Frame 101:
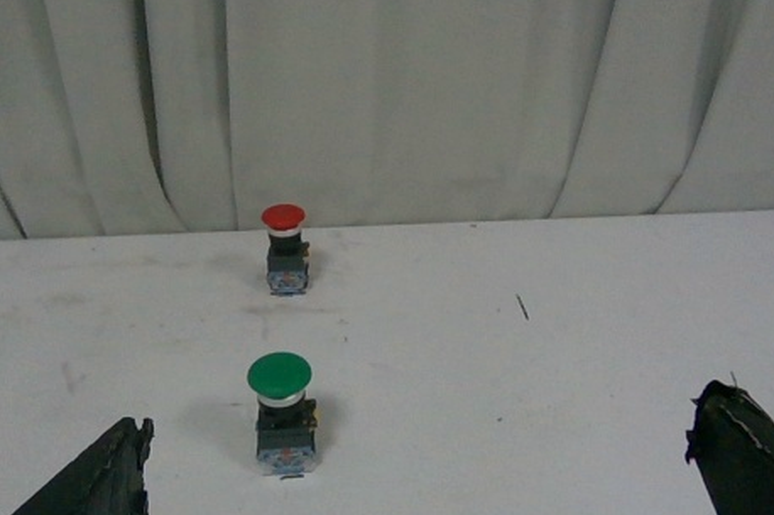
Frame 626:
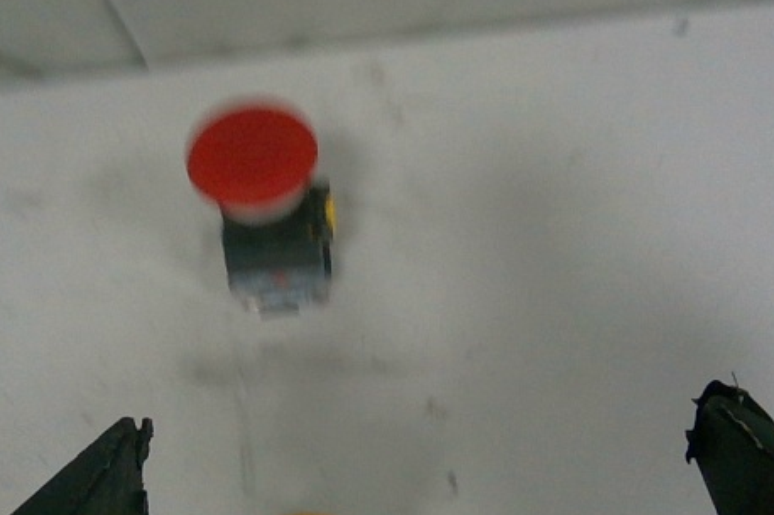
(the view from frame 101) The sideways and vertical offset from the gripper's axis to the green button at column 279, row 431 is 4.5 centimetres left and 22.0 centimetres down.
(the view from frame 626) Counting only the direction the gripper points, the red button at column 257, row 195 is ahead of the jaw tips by 8.7 centimetres.
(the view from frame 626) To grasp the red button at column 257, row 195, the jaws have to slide left.
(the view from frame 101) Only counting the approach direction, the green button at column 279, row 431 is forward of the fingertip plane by 22.9 centimetres.
